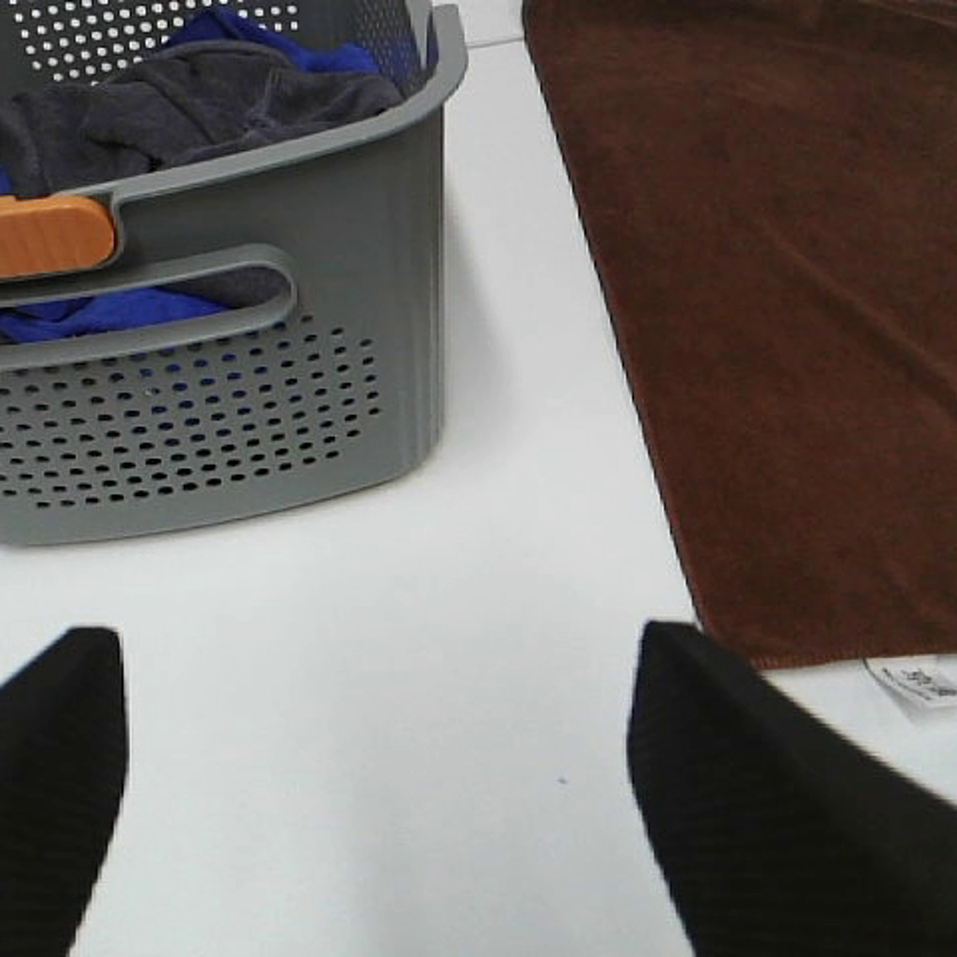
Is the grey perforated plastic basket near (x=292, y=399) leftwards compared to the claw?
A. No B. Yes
B

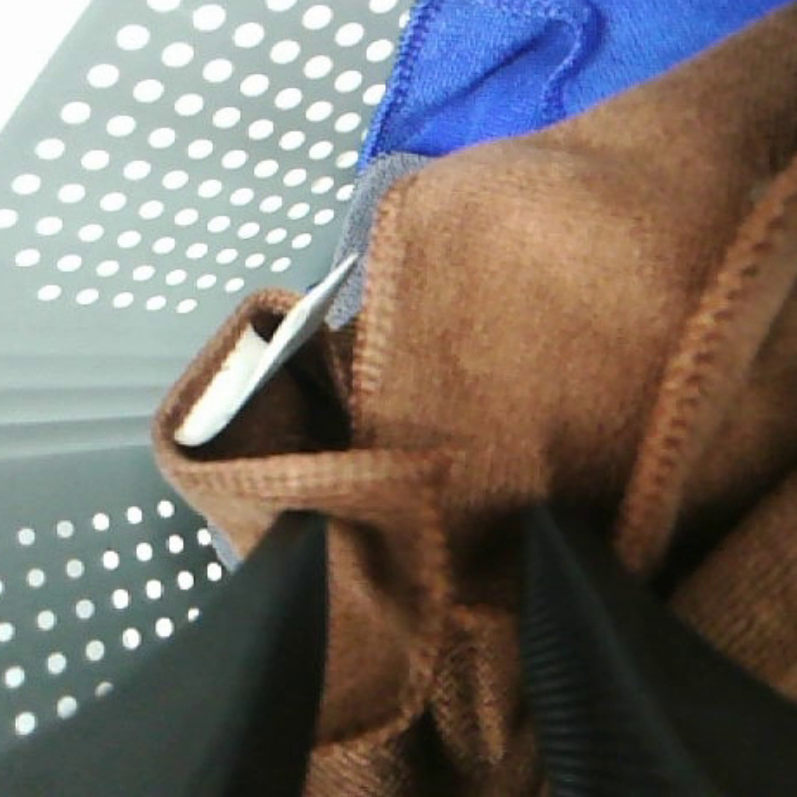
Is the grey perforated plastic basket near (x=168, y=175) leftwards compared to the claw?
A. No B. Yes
B

